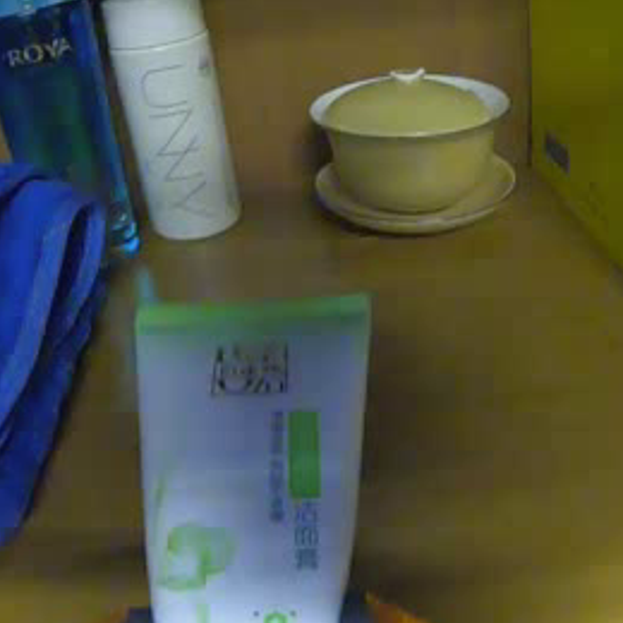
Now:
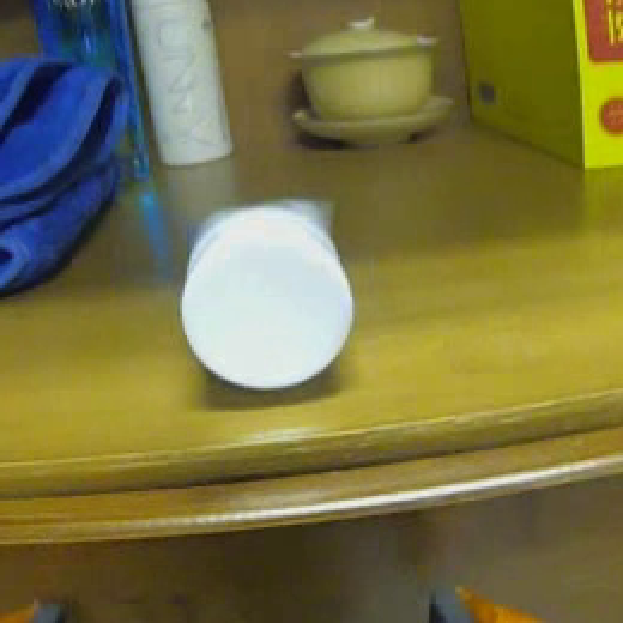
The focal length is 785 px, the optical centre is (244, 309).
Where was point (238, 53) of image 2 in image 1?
[246, 91]
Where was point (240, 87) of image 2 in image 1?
[249, 135]
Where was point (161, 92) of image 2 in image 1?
[151, 157]
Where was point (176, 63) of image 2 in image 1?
[167, 121]
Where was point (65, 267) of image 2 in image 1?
[35, 505]
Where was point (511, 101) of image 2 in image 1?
[592, 188]
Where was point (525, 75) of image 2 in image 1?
[617, 173]
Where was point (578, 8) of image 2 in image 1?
out of view
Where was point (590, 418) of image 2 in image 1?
out of view
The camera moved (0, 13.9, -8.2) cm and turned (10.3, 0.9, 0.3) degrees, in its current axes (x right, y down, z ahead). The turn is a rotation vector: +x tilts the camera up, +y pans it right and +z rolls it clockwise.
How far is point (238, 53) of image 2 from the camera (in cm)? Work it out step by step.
Same point in image 1: (246, 91)
Lens distortion: too large to triangulate
Estimated depth ~ 50.9 cm
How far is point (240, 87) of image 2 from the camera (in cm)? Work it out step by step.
Same point in image 1: (249, 135)
Lens distortion: too large to triangulate
Estimated depth ~ 51.9 cm
